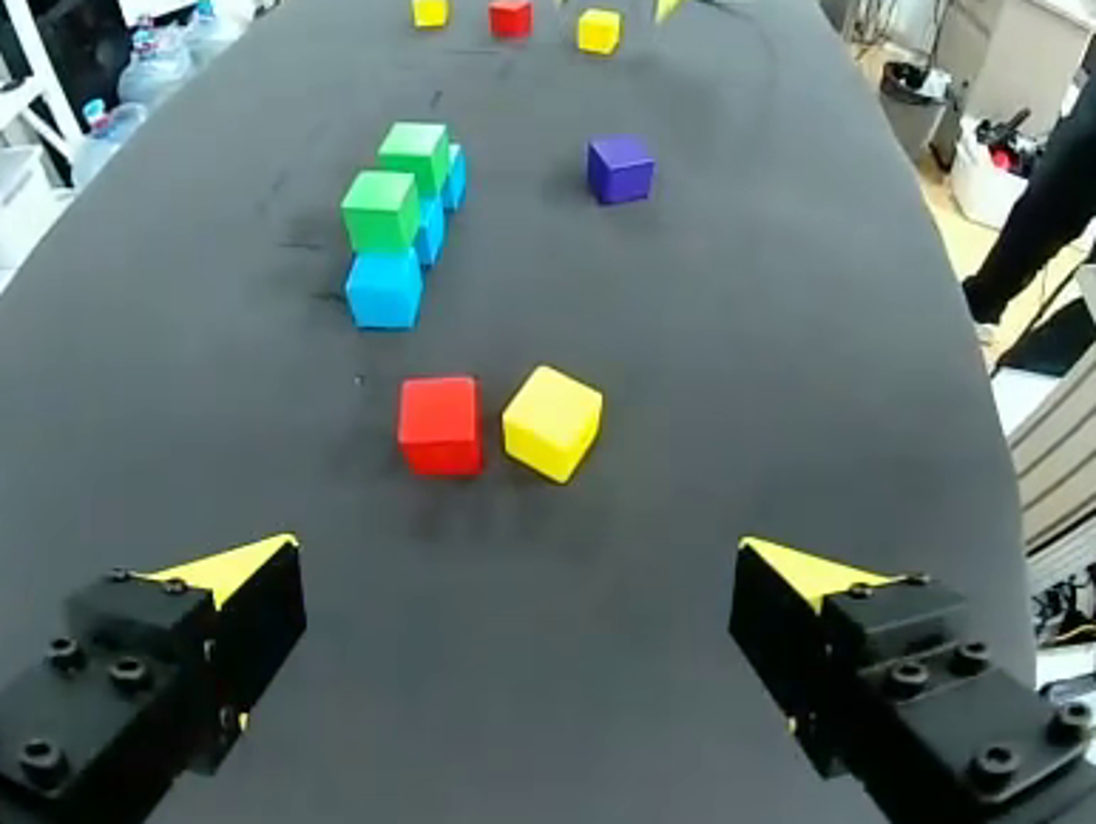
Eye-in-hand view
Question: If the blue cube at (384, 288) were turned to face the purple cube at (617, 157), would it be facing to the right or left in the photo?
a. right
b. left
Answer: a

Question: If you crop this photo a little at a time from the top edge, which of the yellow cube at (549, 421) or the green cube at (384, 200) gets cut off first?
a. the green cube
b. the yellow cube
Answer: a

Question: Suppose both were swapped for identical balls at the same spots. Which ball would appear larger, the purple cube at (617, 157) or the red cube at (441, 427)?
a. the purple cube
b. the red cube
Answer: b

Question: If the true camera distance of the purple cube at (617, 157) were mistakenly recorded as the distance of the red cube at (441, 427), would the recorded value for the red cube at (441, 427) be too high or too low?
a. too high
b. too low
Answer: a

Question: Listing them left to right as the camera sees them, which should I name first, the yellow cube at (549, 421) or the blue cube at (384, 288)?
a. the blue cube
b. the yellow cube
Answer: a

